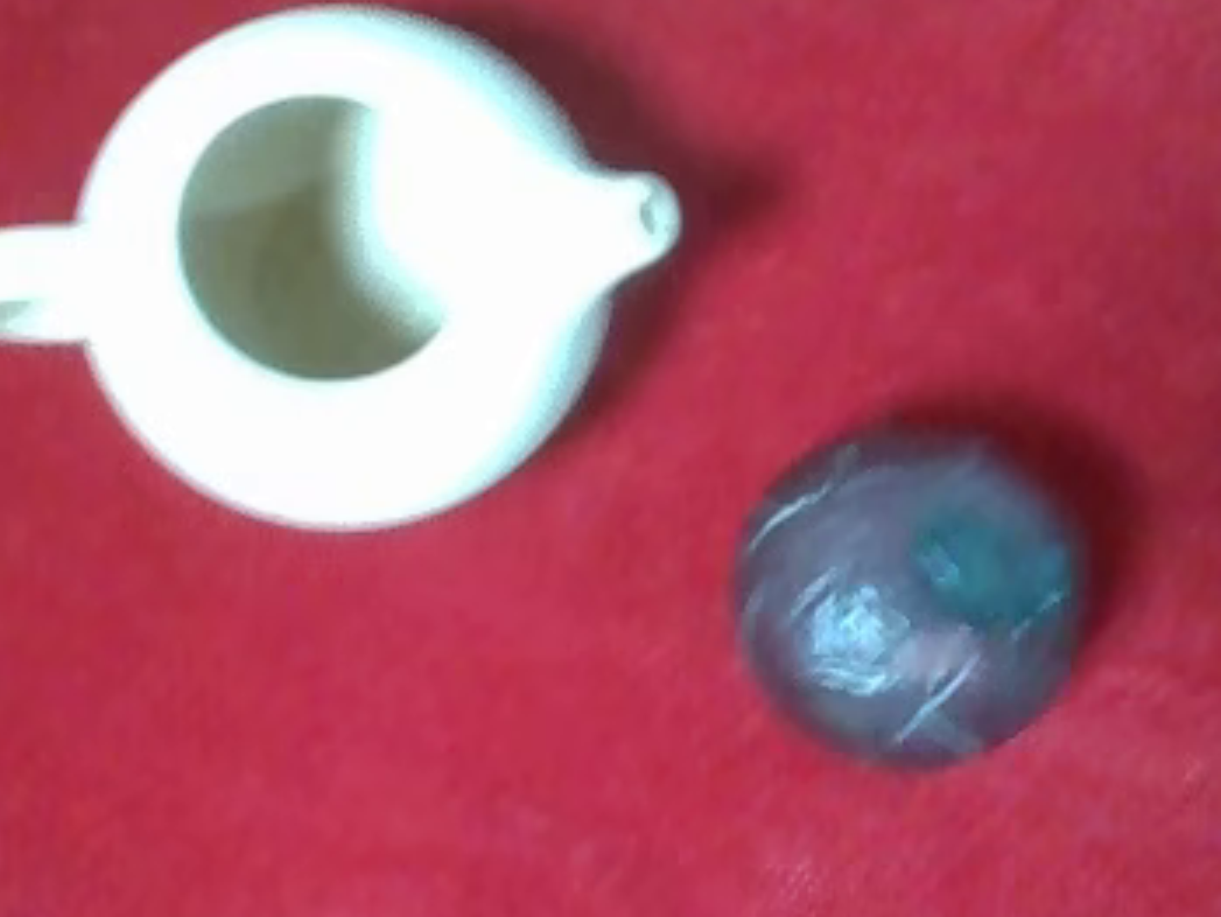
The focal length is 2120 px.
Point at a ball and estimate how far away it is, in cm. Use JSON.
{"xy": [914, 596], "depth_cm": 33.8}
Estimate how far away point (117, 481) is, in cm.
39.4
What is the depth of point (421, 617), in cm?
39.0
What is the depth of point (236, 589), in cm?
39.2
